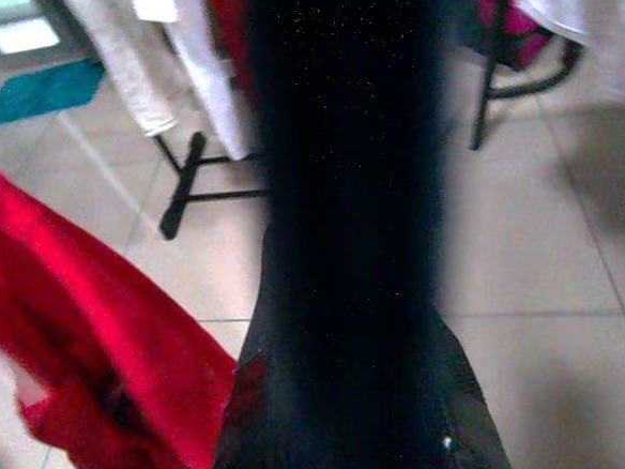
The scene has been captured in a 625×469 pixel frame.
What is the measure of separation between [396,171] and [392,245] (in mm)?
12

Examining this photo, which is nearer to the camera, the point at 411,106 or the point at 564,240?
the point at 411,106

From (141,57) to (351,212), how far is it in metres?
0.744

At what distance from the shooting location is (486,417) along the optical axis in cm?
6.4

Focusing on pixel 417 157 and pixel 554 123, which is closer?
pixel 417 157

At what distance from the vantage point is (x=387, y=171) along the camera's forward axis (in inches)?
2.82

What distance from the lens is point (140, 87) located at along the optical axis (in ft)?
2.428

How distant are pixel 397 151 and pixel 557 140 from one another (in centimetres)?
108.0

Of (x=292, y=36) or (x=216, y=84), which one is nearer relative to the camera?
(x=292, y=36)

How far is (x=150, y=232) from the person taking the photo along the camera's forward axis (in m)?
0.968

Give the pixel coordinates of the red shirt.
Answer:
(75, 348)

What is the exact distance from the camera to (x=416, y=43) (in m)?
0.068

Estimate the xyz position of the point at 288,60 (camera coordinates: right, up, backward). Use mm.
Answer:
(-4, 29, -72)

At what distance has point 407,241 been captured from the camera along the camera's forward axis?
74 mm

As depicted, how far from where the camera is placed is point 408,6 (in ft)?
0.203

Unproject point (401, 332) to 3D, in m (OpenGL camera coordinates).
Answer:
(0.015, -0.016, -0.072)

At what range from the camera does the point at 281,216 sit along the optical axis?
3.16 inches
